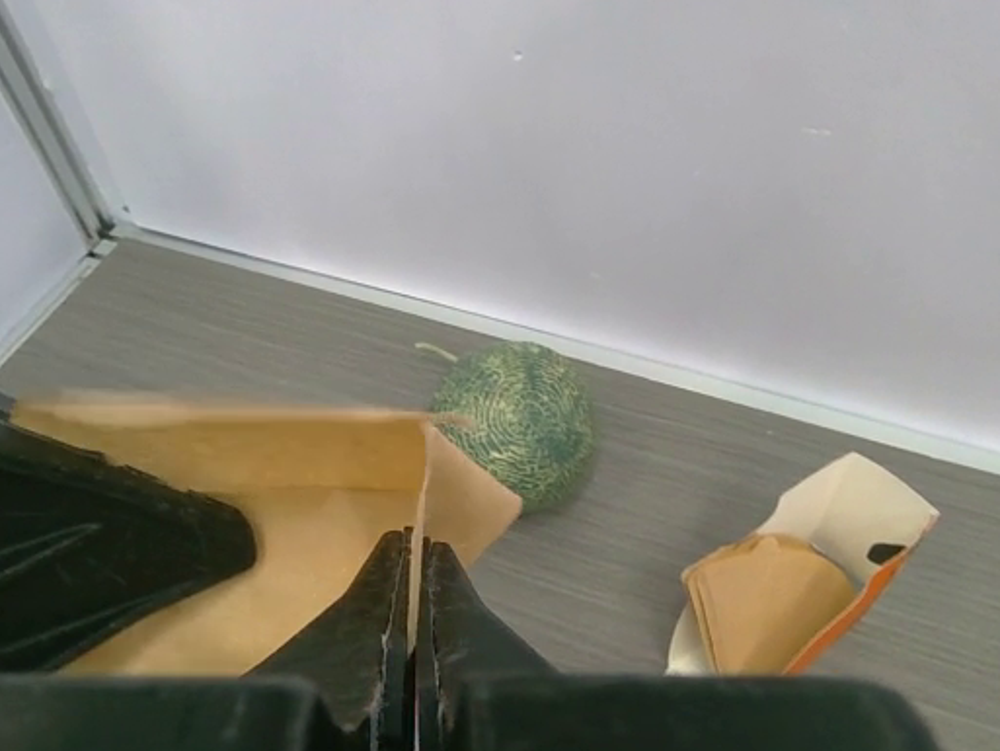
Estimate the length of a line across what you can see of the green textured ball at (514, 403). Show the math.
Physical span ≈ 11.4 cm
Edge pixels: (466, 357), (586, 474)
Span in pixels = √((586 - 466)² + (474 - 357)²) = 168 px
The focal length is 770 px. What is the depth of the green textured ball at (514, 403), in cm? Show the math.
Depth = focal length × physical span / span in pixels = 770 × 11.4 / 168 = 52.2 cm
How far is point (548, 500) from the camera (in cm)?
52.2
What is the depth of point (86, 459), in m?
0.15
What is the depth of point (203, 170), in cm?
71.8
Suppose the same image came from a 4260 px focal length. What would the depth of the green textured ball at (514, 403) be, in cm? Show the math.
Depth = focal length × physical span / span in pixels = 4260 × 11.4 / 168 = 289.1 cm
